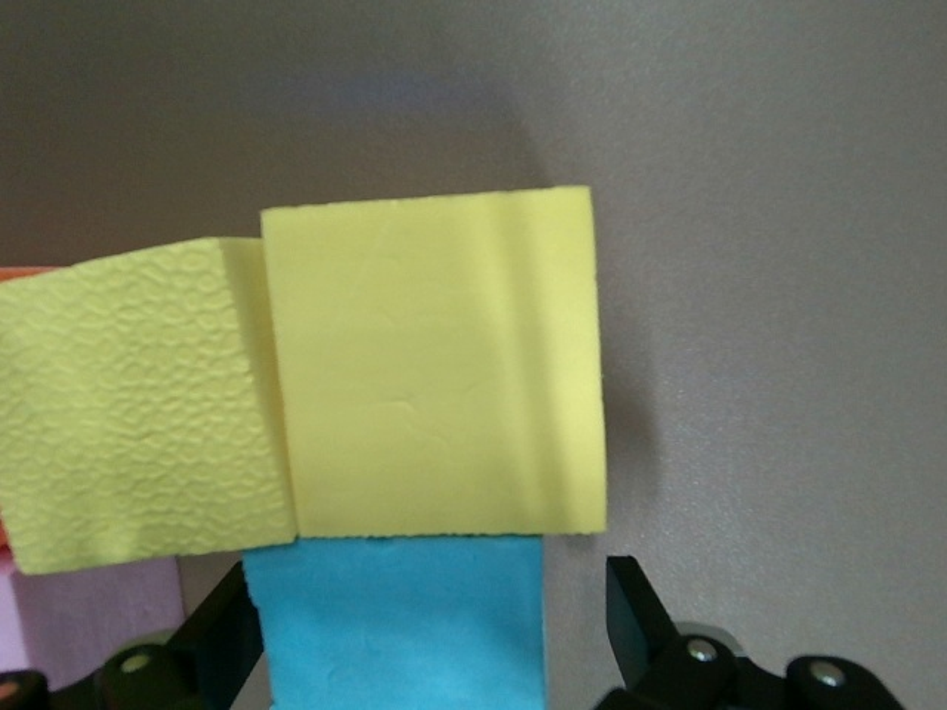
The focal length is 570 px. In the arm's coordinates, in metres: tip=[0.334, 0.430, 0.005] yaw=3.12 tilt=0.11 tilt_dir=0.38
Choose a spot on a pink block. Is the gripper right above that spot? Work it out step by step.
Pink block: at (64, 621)
Spot straight below the gripper: (439, 565)
Error right in the image ~ -0.082 m
Error up in the image ~ 0.003 m
Image right, in the arm's axes = (cos(yaw), sin(yaw)) = (cos(3.12), sin(3.12)) = (-1.000, 0.022)
Image up, in the arm's axes = (-sin(yaw), cos(yaw)) = (-0.022, -1.000)
Move = error right * image right + error up * image up = -0.082 * (-1.000, 0.022) + 0.003 * (-0.022, -1.000) = (0.082, -0.005) m
Goal = tip + move = (0.334, 0.430) + (0.082, -0.005) = (0.416, 0.425) m
Length of the move = sqrt(0.082**2 + (-0.005)**2) = 0.082 m
Lined up (within 0.02 m)? 0.082 >= 0.02, so no
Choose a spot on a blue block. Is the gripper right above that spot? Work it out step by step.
Blue block: at (403, 621)
Spot straight below the gripper: (439, 565)
Error right in the image ~ 0.002 m
Error up in the image ~ 0.016 m, after correcting for the viewing angle (in raw pixels, the point is below the landing spot)
Image right, in the arm's axes = (cos(yaw), sin(yaw)) = (cos(3.12), sin(3.12)) = (-1.000, 0.022)
Image up, in the arm's axes = (-sin(yaw), cos(yaw)) = (-0.022, -1.000)
Move = error right * image right + error up * image up = 0.002 * (-1.000, 0.022) + 0.016 * (-0.022, -1.000) = (-0.002, -0.016) m
Goal = tip + move = (0.334, 0.430) + (-0.002, -0.016) = (0.332, 0.414) m
Length of the move = sqrt((-0.002)**2 + (-0.016)**2) = 0.016 m
Lined up (within 0.02 m)? 0.016 < 0.02, so yes
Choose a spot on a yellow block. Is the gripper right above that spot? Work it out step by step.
Yellow block: at (435, 318)
Spot straight below the gripper: (439, 565)
Error right in the image ~ 0.009 m
Error up in the image ~ 0.075 m
Image right, in the arm's axes = (cos(yaw), sin(yaw)) = (cos(3.12), sin(3.12)) = (-1.000, 0.022)
Image up, in the arm's axes = (-sin(yaw), cos(yaw)) = (-0.022, -1.000)
Move = error right * image right + error up * image up = 0.009 * (-1.000, 0.022) + 0.075 * (-0.022, -1.000) = (-0.011, -0.075) m
Goal = tip + move = (0.334, 0.430) + (-0.011, -0.075) = (0.323, 0.355) m
Length of the move = sqrt((-0.011)**2 + (-0.075)**2) = 0.076 m
Lined up (within 0.02 m)? 0.076 >= 0.02, so no
